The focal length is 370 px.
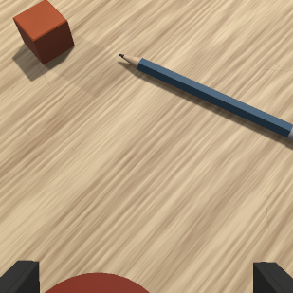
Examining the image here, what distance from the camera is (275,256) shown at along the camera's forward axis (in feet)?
0.729

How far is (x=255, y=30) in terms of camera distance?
292 millimetres

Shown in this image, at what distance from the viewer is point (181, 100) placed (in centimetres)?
26.6

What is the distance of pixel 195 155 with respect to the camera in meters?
0.249

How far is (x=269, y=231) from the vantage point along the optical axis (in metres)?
0.228

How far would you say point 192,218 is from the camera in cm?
23.2

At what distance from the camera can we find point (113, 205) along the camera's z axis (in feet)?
0.774

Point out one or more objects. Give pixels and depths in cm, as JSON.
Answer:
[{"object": "cube", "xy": [45, 31], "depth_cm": 25.8}, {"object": "pencil", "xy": [224, 101], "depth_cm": 25.4}]

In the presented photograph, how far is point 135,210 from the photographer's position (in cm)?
23.5
